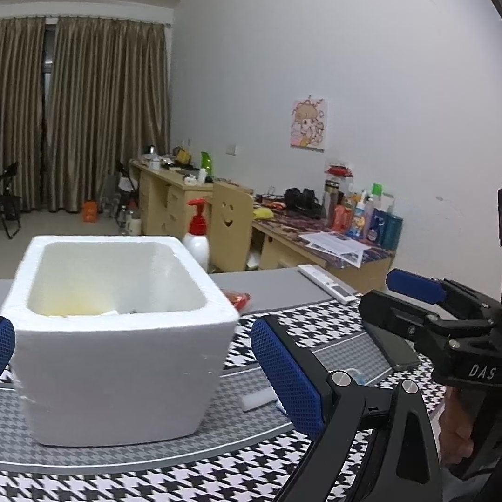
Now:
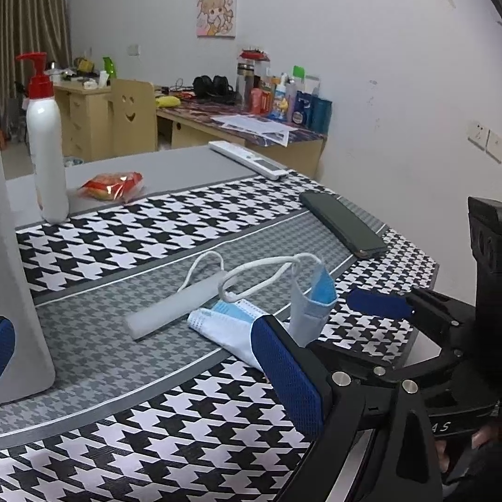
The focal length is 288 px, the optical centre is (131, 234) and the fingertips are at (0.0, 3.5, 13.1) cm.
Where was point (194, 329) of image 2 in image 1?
[279, 409]
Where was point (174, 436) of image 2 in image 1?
[262, 466]
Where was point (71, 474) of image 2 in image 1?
[200, 484]
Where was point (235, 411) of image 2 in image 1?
[297, 457]
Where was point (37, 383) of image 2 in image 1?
[189, 429]
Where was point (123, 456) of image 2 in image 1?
[232, 475]
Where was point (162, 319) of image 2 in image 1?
[261, 401]
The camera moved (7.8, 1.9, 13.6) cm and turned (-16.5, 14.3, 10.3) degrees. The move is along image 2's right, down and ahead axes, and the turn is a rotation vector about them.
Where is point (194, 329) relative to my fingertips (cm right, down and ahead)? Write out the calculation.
Match in image 1: (279, 409)
Lens distortion: too large to triangulate
Depth ≈ 21.1 cm
Right of the camera ≈ 4.8 cm
Down from the camera ≈ 7.3 cm
From the fingertips = (right, down, depth) − fingertips = (4.8, 7.3, 21.1) − (0.0, 3.5, 13.1) = (4.8, 3.8, 8.0) cm
Would the fingertips close on that exact spot? no
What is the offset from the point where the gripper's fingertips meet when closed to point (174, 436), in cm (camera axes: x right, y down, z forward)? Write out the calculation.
Match in image 1: (262, 466)
Lens distortion: too large to triangulate
Depth ≈ 14.4 cm
Right of the camera ≈ 2.6 cm
Down from the camera ≈ 12.4 cm
From the fingertips = (right, down, depth) − fingertips = (2.6, 12.4, 14.4) − (0.0, 3.5, 13.1) = (2.6, 8.9, 1.3) cm
Would the fingertips close on that exact spot? no
